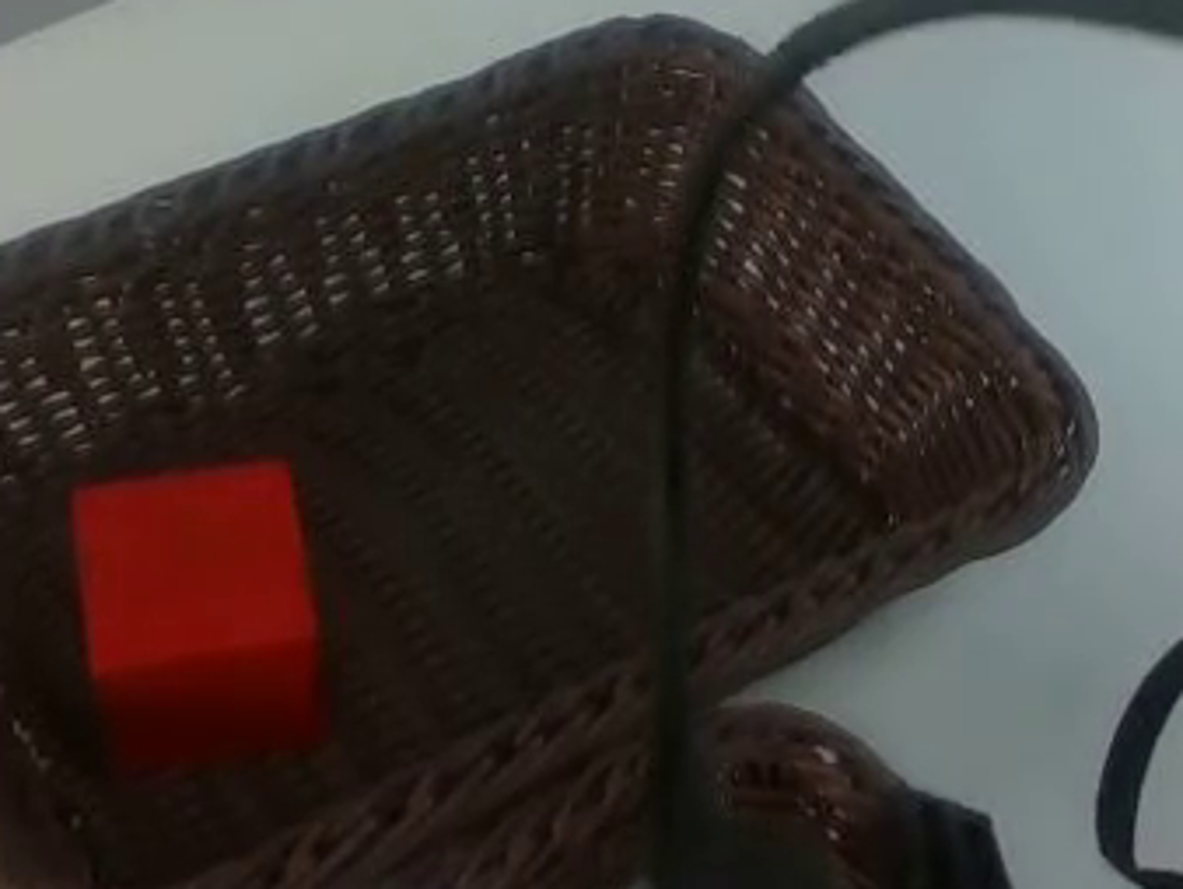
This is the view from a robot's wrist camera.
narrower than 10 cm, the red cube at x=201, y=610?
Yes.

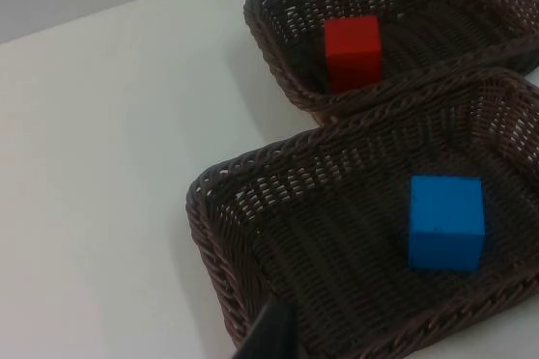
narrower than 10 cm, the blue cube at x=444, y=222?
Yes.

